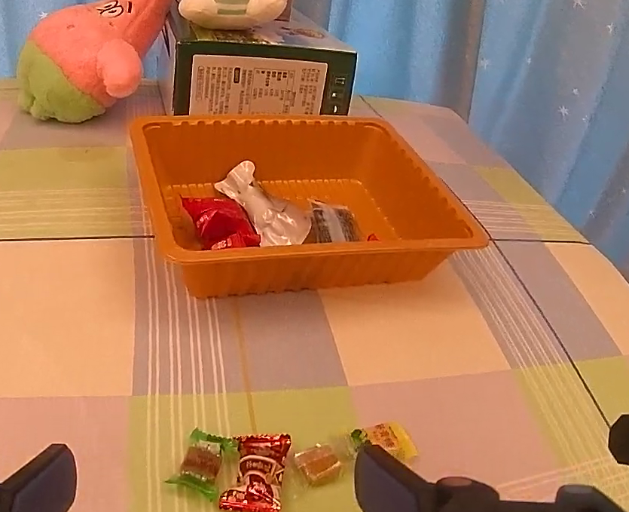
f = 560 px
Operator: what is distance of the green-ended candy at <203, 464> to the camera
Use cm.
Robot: I'd say 29.3 cm.
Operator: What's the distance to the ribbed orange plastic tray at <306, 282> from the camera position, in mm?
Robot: Looks like 449 mm.
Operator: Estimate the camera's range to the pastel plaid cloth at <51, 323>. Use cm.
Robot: 37.0 cm.
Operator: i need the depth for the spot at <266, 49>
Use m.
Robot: 0.587 m.
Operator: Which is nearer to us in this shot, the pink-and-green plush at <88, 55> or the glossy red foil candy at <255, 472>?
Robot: The nearer one is the glossy red foil candy.
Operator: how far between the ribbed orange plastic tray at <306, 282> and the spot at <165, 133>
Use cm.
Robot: Somewhere around 20.0 cm.
